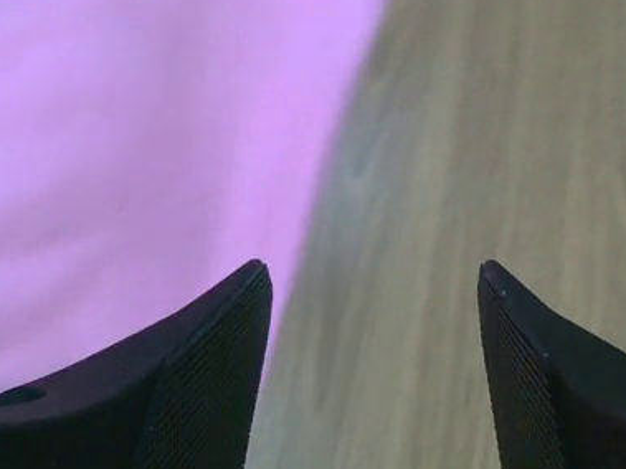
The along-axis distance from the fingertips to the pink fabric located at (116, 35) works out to 11.6 cm.
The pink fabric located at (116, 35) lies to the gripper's left.
